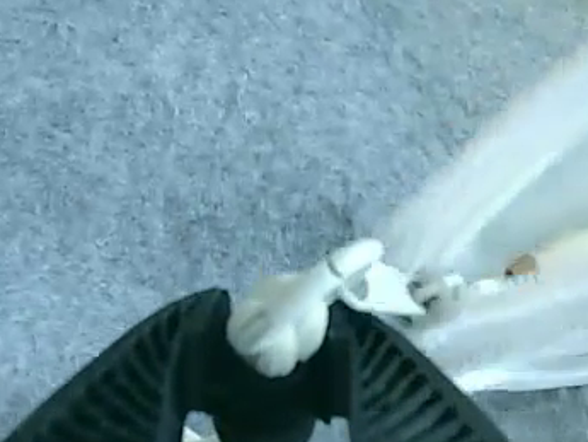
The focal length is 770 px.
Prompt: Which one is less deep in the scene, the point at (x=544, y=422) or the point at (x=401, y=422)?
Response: The point at (x=401, y=422).

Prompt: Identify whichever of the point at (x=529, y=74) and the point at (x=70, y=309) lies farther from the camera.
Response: The point at (x=529, y=74).

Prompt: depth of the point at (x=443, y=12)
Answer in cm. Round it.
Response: About 39 centimeters.

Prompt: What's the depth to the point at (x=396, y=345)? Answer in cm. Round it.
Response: About 11 centimeters.

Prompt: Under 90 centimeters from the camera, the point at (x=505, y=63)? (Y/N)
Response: Y.

